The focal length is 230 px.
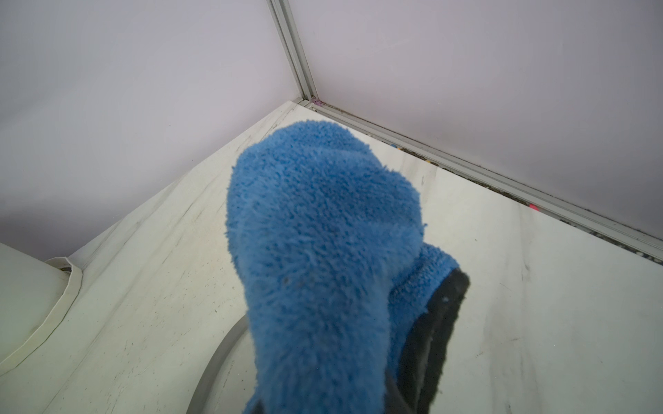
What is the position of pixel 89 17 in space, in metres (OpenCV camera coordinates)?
(-0.352, -0.255, 0.342)

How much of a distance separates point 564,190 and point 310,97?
517mm

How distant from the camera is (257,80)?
20.72 inches

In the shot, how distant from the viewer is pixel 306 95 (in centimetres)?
59.6

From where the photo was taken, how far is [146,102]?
42.4 centimetres

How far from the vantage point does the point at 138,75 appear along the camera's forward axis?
0.402m

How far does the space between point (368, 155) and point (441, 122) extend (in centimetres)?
32.8

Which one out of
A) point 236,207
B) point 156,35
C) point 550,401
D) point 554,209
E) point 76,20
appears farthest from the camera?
point 156,35

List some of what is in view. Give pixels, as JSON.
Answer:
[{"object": "blue fluffy rag", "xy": [323, 250]}]

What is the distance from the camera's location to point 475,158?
1.132 feet

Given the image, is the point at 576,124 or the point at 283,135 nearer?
the point at 283,135

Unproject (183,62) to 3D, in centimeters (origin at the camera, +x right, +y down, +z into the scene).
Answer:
(-26.8, -24.3, 43.2)

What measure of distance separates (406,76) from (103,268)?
22.42 inches

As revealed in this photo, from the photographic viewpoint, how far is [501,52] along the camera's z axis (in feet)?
0.813

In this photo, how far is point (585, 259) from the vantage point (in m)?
0.210

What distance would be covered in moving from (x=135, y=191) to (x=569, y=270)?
668mm

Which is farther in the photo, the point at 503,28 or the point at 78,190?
the point at 78,190

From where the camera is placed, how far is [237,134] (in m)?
0.550
